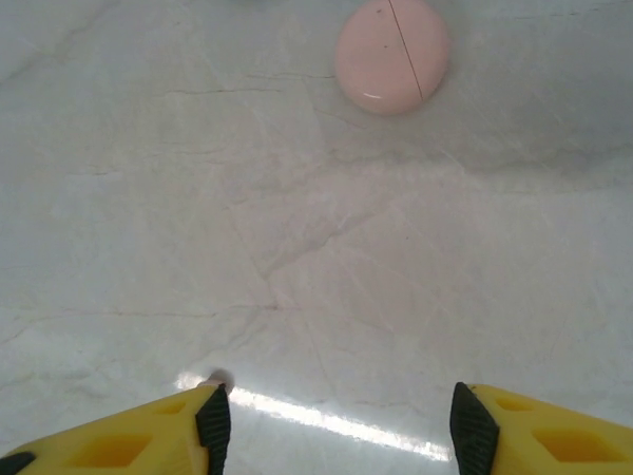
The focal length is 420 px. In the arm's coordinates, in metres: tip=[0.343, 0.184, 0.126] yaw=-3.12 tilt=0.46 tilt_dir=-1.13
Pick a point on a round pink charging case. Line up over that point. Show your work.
Round pink charging case: pixel (392, 49)
Where the gripper would land: (383, 311)
Error right in the image ≈ 0.008 m
Error up in the image ≈ 0.116 m
Image right, in the arm's axes = (cos(yaw), sin(yaw)) = (cos(-3.12), sin(-3.12)) = (-1.000, -0.022)
Image up, in the arm's axes = (-sin(yaw), cos(yaw)) = (0.022, -1.000)
Move = error right · image right + error up · image up = 0.008 · (-1.000, -0.022) + 0.116 · (0.022, -1.000) = (-0.005, -0.116) m
Goal = tip + move = (0.343, 0.184) + (-0.005, -0.116) = (0.338, 0.068) m
Length of the move = √((-0.005)² + (-0.116)²) = 0.116 m
Lined up before moving (within 0.02 m)? 0.116 ≥ 0.02, so no
